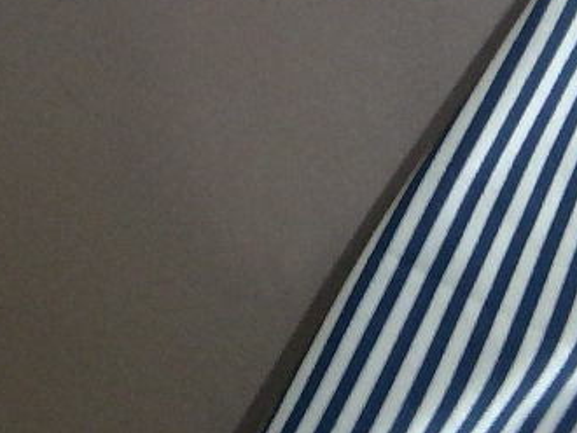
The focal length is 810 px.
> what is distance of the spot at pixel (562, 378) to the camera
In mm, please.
Approximately 184 mm.
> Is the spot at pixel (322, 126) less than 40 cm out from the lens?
Yes.
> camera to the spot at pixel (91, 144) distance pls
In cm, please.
Approximately 17.8 cm.
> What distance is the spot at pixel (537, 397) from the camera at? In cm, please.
Approximately 18.3 cm.
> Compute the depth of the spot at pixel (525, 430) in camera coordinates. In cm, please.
Approximately 18.2 cm.
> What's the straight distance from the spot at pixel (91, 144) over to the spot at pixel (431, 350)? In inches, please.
Approximately 3.4 in.
